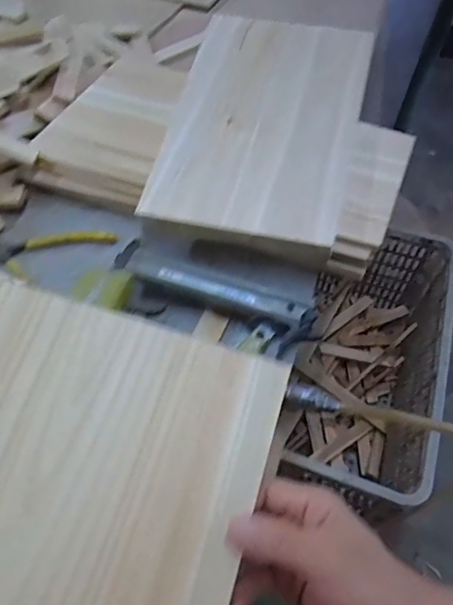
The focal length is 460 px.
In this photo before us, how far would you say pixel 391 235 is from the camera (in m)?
1.068

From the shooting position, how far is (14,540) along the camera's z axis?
25.8 centimetres

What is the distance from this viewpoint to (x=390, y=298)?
1.234m

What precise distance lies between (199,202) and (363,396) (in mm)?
798

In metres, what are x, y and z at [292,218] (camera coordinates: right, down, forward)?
(0.065, -0.082, 0.456)

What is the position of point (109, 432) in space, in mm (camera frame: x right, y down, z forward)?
(-72, 80, 288)

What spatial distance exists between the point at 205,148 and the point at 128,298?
0.199 m

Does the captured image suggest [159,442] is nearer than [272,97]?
Yes

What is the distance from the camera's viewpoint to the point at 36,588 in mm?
250

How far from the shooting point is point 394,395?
1139 millimetres

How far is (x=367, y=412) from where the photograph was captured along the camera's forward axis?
105.9 centimetres

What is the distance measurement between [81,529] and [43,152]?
1.480 ft

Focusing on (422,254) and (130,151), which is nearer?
(130,151)

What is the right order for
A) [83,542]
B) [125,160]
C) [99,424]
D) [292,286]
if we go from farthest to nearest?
[125,160]
[292,286]
[99,424]
[83,542]

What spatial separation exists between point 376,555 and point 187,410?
138mm

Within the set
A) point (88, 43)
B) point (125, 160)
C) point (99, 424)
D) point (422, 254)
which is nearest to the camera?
point (99, 424)

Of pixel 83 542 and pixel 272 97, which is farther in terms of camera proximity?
pixel 272 97

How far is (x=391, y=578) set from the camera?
0.261 meters

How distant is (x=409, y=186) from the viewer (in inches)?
61.81

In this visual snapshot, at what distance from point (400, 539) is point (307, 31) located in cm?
97.0

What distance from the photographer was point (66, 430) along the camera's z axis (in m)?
0.285

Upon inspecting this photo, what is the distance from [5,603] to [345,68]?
651 mm

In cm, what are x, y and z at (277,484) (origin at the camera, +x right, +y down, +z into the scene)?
(3.2, 11.5, 29.4)
